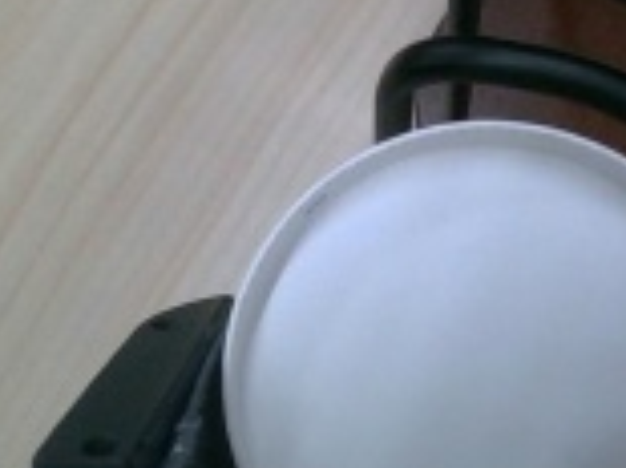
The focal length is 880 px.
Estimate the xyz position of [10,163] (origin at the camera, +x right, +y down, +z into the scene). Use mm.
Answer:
(-86, -20, 262)

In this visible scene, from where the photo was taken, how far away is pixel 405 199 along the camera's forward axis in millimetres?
87

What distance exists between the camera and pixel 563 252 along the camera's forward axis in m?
0.08

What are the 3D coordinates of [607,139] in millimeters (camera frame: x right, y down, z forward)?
(82, -26, 238)

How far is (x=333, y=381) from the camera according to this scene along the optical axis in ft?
0.27

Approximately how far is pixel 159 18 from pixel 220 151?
0.153 ft

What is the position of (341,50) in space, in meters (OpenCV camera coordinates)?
(0.009, -0.054, 0.265)

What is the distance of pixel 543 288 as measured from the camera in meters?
0.08

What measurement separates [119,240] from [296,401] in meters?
0.18

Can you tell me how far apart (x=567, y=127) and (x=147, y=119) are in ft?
0.39

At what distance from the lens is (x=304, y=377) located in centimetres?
8.4

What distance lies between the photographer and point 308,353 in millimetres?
84

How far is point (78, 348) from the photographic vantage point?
245 millimetres

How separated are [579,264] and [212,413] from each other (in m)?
0.04

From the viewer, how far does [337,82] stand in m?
0.26

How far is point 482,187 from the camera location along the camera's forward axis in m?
0.09

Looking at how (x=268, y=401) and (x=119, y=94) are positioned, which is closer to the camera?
(x=268, y=401)

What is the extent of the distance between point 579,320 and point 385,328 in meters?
0.02

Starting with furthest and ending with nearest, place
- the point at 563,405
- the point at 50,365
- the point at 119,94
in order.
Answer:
the point at 119,94 → the point at 50,365 → the point at 563,405

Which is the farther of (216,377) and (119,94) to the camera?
(119,94)

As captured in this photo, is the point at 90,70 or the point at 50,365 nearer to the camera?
the point at 50,365

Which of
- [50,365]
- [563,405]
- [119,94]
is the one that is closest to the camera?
[563,405]

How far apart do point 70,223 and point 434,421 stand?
19.2cm
